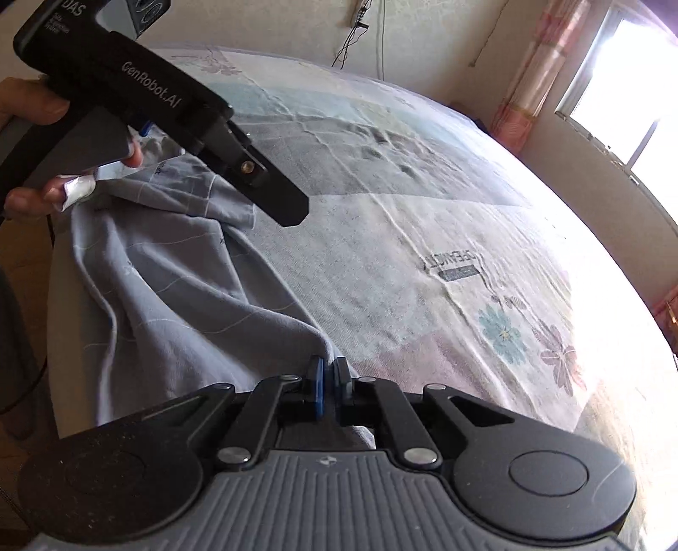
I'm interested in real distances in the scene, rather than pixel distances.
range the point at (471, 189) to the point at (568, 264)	257 mm
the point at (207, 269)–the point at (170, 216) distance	59 mm
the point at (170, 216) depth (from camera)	214 mm
